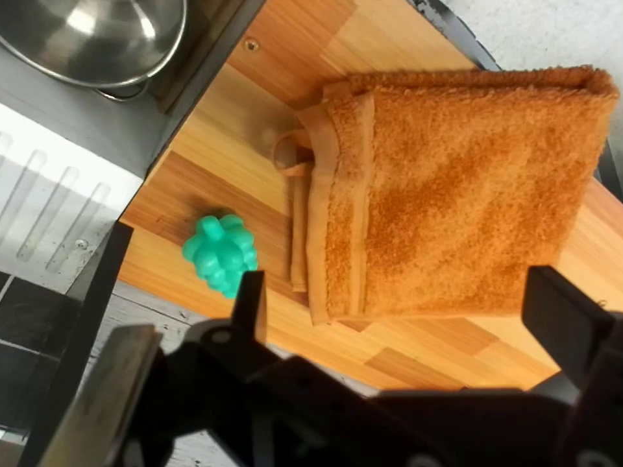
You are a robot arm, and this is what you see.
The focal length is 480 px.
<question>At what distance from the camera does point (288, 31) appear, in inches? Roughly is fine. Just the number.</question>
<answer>9</answer>
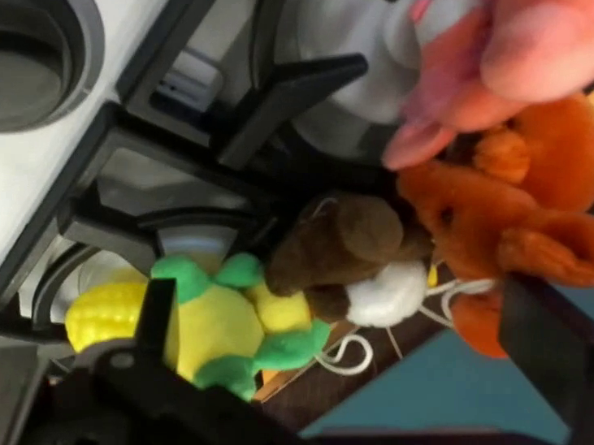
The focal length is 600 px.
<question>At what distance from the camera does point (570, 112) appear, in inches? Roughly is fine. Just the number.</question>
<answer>7</answer>
